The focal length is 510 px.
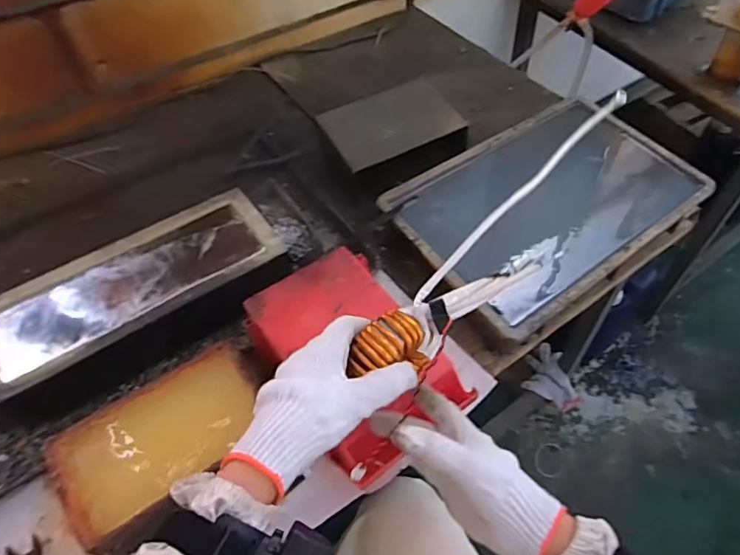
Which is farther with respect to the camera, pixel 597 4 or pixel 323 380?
pixel 597 4

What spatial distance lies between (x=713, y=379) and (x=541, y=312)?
4.085 feet

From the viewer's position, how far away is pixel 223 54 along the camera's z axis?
1062 mm

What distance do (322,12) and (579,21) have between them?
583mm

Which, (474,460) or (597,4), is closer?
(474,460)

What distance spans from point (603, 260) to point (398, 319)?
1.169 ft

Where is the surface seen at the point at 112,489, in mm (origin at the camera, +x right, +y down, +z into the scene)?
(-248, 211, 544)

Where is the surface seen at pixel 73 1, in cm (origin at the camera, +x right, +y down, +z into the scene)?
(-45.9, -43.7, 90.0)

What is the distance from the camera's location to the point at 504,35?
1403 mm

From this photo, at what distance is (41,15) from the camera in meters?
0.89

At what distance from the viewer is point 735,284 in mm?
1811

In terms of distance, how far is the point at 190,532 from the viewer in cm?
31.5

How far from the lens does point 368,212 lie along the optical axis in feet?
2.67

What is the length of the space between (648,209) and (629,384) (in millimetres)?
965

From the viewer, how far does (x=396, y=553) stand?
0.54 m

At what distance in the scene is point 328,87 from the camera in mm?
1044

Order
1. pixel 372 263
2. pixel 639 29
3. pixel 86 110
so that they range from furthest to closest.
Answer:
pixel 639 29, pixel 86 110, pixel 372 263

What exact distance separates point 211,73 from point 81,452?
2.452ft

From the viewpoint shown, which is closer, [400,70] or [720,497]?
[400,70]

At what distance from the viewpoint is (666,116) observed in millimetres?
2097

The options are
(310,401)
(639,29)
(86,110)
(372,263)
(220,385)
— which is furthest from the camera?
(639,29)

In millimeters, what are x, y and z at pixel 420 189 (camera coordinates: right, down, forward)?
(81, -131, 762)

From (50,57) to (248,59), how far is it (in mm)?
326
